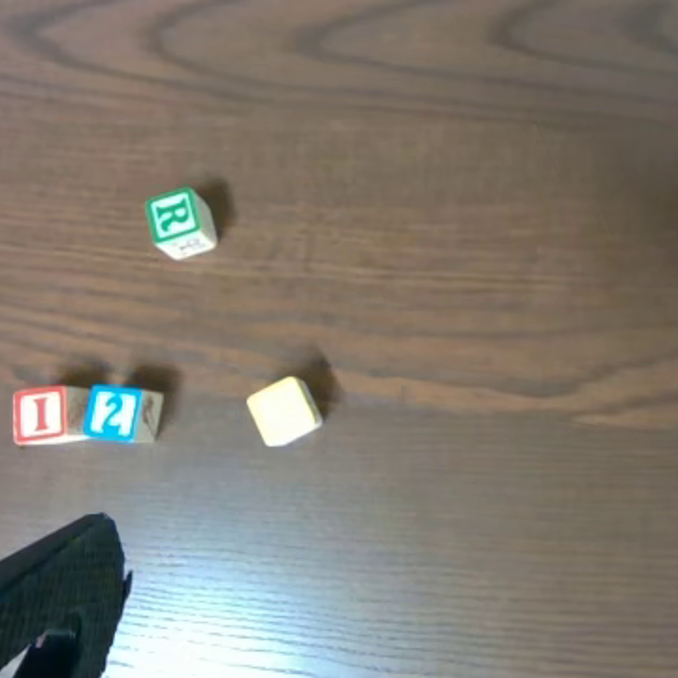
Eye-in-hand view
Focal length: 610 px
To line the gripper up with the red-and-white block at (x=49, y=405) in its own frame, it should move 207 mm left and 109 mm down.
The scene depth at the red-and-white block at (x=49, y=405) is 346 mm.
